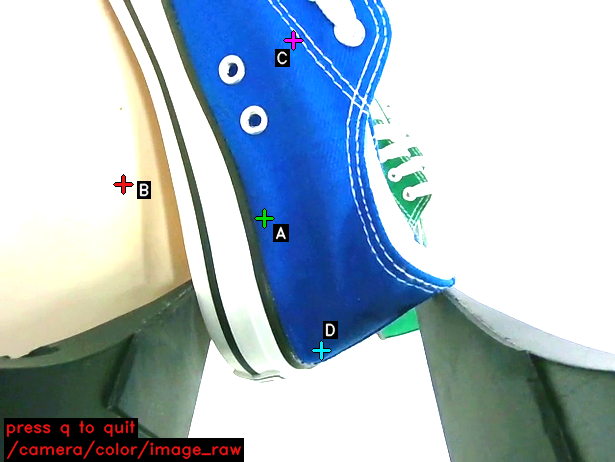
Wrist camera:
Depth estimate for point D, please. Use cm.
11.4 cm
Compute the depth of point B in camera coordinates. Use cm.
12.8 cm
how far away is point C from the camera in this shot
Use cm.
10.2 cm
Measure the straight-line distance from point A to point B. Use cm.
5.6 cm
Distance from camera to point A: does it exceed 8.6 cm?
yes
